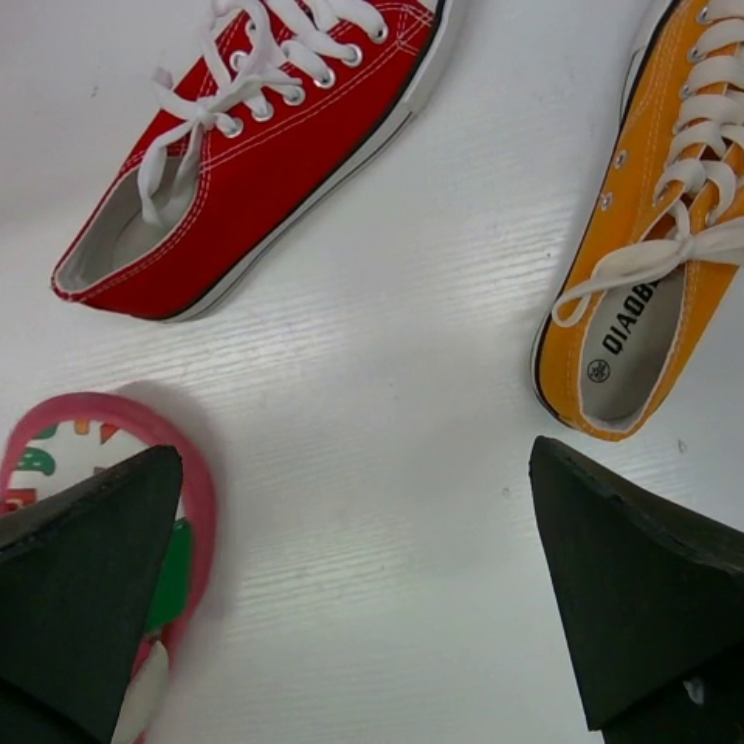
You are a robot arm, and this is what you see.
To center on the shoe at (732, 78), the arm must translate right.
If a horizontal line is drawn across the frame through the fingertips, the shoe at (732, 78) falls above it.
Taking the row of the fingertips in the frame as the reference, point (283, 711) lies below it.
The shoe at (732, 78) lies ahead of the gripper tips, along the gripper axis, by 15.9 cm.
